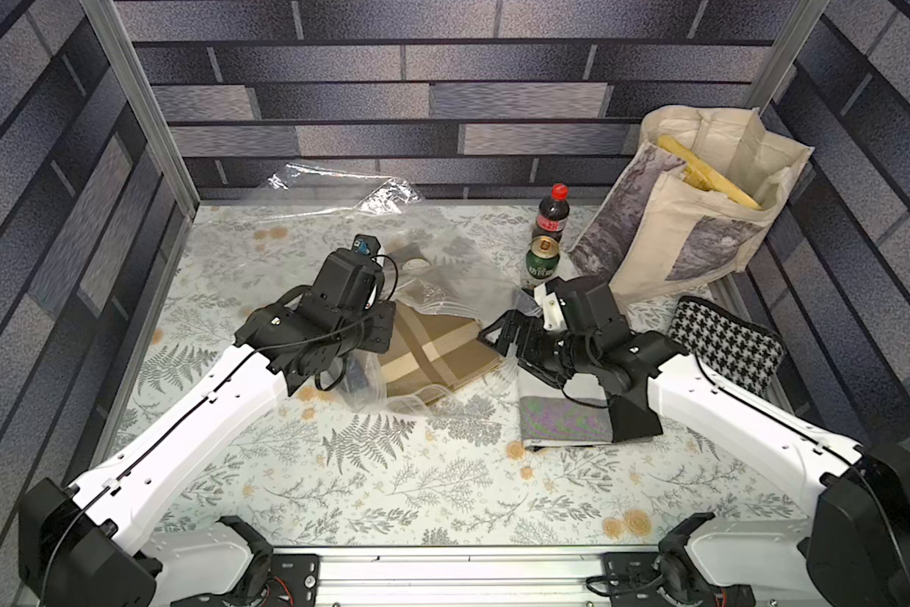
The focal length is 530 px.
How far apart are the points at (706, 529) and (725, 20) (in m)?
0.831
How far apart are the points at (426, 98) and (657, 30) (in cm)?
44.2
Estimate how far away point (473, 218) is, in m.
1.212
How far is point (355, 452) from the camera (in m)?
0.875
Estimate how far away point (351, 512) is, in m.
0.820
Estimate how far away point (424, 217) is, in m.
1.212
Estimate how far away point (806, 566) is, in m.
0.464
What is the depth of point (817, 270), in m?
0.903
